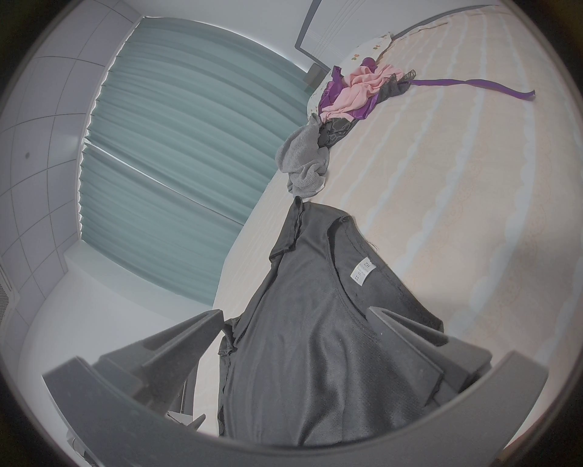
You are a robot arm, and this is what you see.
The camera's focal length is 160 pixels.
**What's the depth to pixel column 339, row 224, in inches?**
Estimated at 9.5 inches.

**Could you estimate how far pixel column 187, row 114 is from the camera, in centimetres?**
110.3 centimetres, roughly.

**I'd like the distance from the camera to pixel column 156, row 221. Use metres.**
Maybe 1.533 metres.

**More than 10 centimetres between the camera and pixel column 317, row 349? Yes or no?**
yes

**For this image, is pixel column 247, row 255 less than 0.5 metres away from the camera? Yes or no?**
no

